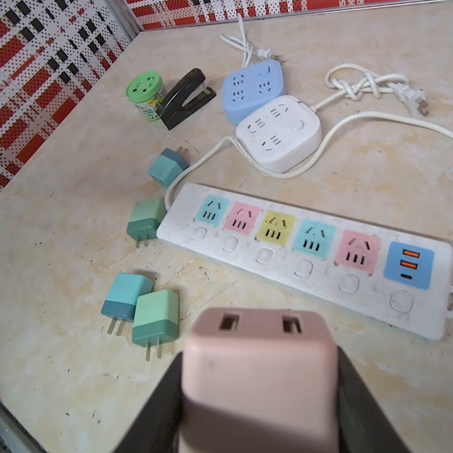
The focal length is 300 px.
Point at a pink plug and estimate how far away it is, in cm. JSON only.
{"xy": [258, 383], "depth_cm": 7.4}
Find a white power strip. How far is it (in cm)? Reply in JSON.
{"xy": [420, 314], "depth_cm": 23.0}
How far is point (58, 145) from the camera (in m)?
0.612
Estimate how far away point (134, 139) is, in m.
0.534
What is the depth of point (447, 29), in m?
0.431
